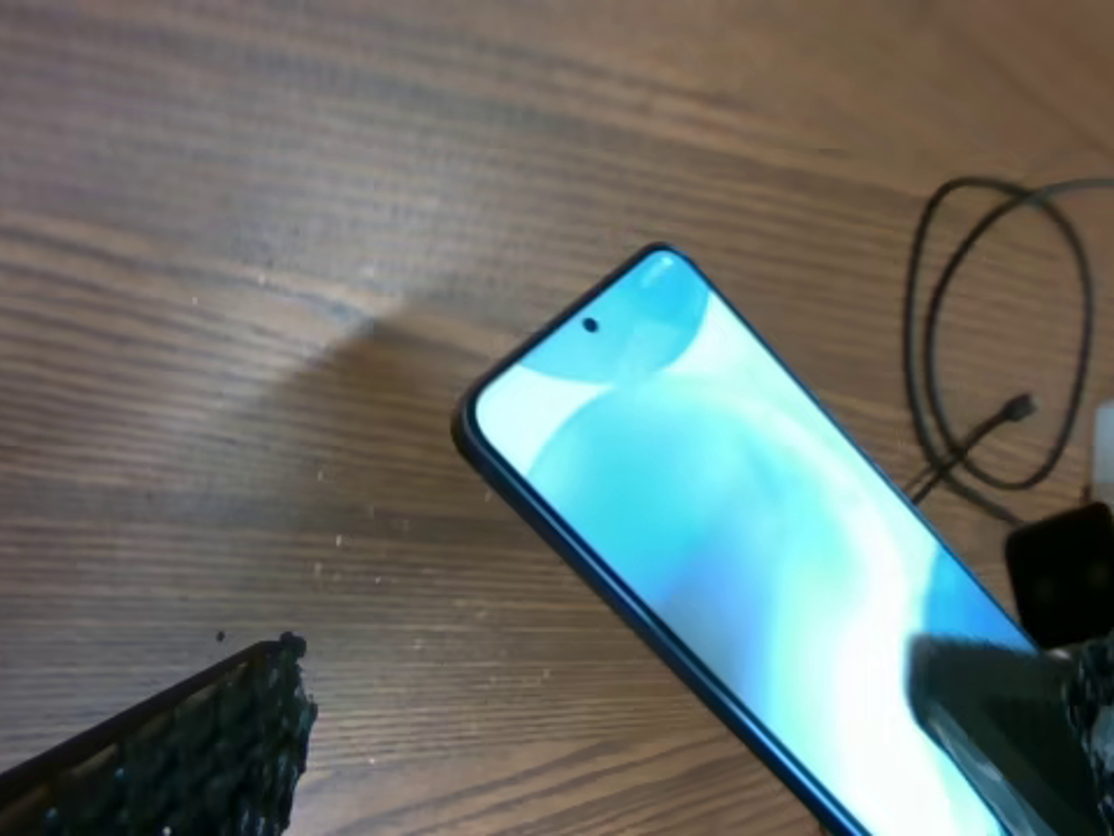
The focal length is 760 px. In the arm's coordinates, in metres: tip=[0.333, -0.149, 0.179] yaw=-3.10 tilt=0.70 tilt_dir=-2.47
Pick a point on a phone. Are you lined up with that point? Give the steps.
Phone: pixel (641, 428)
Going straight down, the gripper lands at: (346, 486)
Offset right in the picture: about 0.027 m
Offset up in the picture: about 0.028 m
Picture right, in the arm's axes = (cos(yaw), sin(yaw)) = (cos(-3.10), sin(-3.10)) = (-0.999, -0.042)
Picture up, in the arm's axes = (-sin(yaw), cos(yaw)) = (0.042, -0.999)
Move = offset right * picture right + offset up * picture up = 0.027 * (-0.999, -0.042) + 0.028 * (0.042, -0.999) = (-0.026, -0.029) m
New position = tip + move = (0.333, -0.149) + (-0.026, -0.029) = (0.307, -0.178) m
Length of the move = sqrt((-0.026)^2 + (-0.029)^2) = 0.039 m
Lined up (within 0.02 m)? 0.039 >= 0.02, so no
